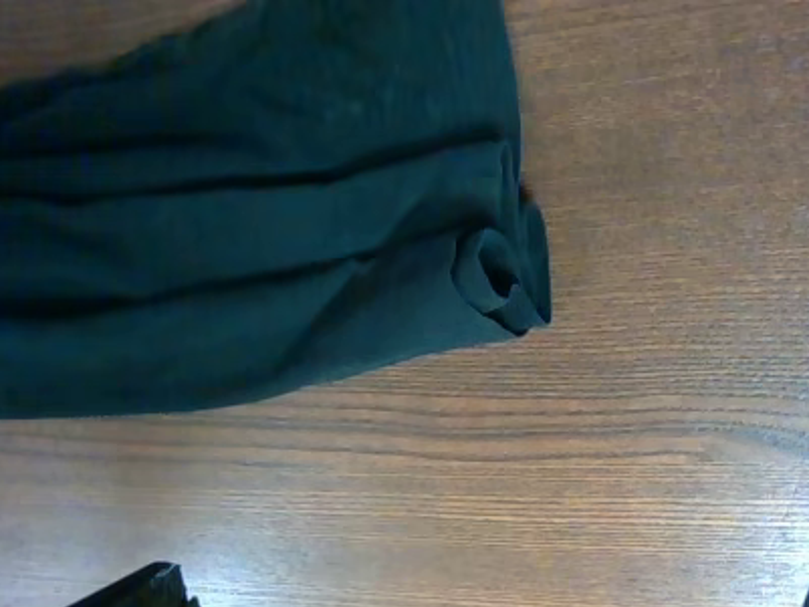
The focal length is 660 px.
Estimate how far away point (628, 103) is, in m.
0.25
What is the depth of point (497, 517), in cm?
28.9
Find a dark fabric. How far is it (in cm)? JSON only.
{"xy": [206, 224], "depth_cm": 29.1}
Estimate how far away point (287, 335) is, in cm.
29.4
